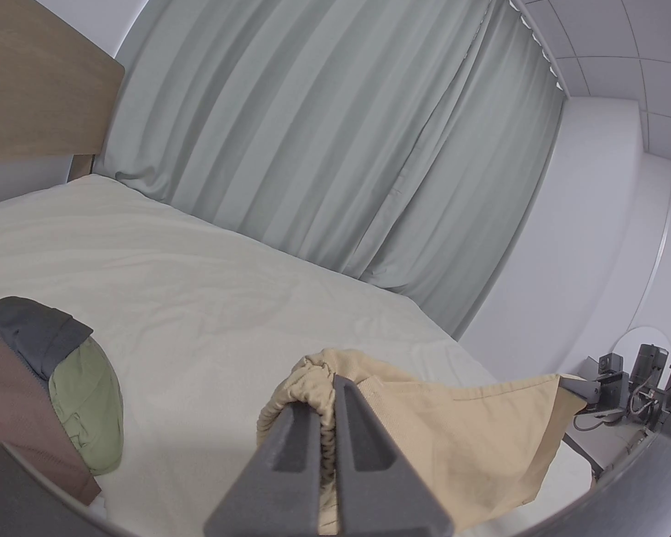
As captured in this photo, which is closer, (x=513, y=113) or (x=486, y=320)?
(x=513, y=113)

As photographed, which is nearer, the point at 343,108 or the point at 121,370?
the point at 121,370

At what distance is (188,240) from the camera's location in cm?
71.2

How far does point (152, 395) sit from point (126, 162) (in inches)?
39.12

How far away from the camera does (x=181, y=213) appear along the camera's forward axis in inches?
35.21

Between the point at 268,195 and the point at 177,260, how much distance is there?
0.63m

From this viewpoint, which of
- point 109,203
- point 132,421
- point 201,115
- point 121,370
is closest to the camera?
point 132,421

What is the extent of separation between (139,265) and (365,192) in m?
1.09

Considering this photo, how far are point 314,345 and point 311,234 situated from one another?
763 mm

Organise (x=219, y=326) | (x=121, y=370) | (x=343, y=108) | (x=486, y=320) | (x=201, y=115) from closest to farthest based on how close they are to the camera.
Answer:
(x=121, y=370)
(x=219, y=326)
(x=201, y=115)
(x=343, y=108)
(x=486, y=320)

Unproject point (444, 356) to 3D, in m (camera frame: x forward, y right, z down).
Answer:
(0.943, 0.466, 0.375)

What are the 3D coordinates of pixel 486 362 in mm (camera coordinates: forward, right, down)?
(1759, 1274, 795)

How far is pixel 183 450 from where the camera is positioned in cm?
20.9

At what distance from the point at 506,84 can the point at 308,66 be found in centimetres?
144.5

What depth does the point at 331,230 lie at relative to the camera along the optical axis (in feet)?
4.25

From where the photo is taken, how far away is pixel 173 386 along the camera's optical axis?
27.5 centimetres

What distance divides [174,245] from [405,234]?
122.1 centimetres

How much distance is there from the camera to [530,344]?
5.072 feet

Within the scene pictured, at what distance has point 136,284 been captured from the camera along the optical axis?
392 millimetres

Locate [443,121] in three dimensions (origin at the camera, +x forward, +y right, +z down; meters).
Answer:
(1.136, 0.615, -0.816)

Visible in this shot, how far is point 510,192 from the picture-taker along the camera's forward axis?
1590 millimetres

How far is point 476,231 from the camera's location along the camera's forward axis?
1619 mm

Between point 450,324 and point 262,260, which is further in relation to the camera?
point 450,324
